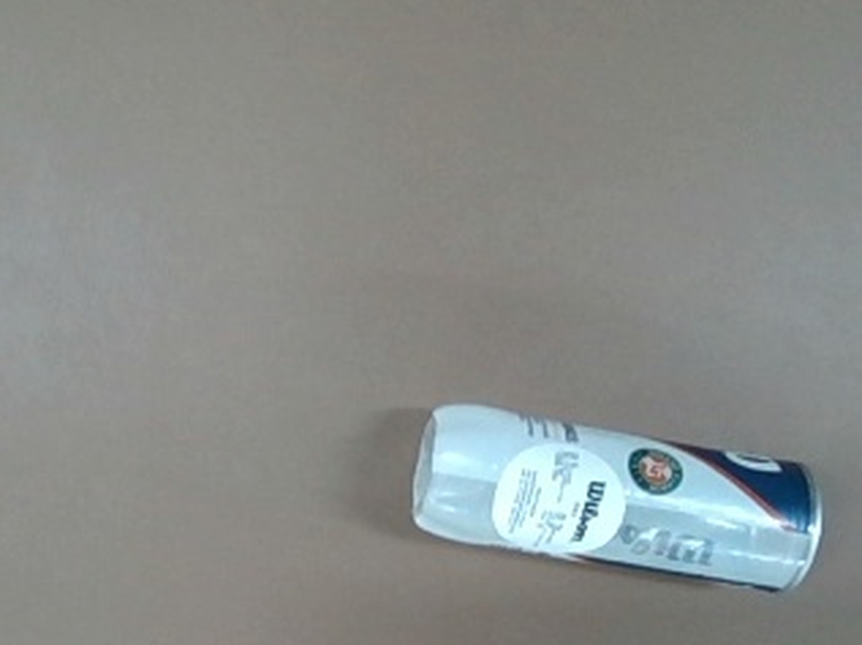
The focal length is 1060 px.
Operator: What width must the gripper clear to close on the can at 518,480?
(1) 14.4 cm
(2) 30.0 cm
(3) 6.9 cm
Robot: 3
Operator: I want to know how far the can at 518,480 is from the camera.
(1) 54.3 cm
(2) 31.4 cm
(3) 18.2 cm
Robot: 1
Operator: How long is the can at 518,480 from one end to the other?
(1) 35.0 cm
(2) 22.0 cm
(3) 55.7 cm
Robot: 2
